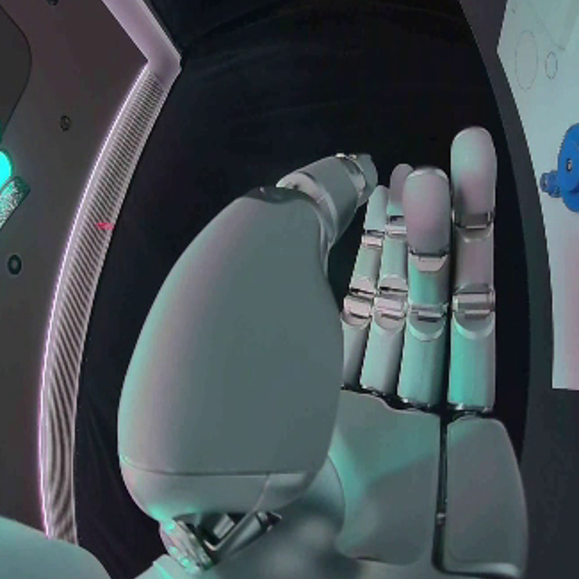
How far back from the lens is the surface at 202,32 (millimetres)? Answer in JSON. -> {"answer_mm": 1358}
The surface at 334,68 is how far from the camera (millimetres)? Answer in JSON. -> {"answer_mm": 831}
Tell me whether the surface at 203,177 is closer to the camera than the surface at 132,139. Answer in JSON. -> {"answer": true}
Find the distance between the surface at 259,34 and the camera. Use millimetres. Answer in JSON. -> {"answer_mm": 1112}
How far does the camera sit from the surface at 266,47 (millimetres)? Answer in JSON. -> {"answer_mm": 1051}
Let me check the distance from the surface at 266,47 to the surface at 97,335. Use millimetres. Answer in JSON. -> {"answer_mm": 1684}
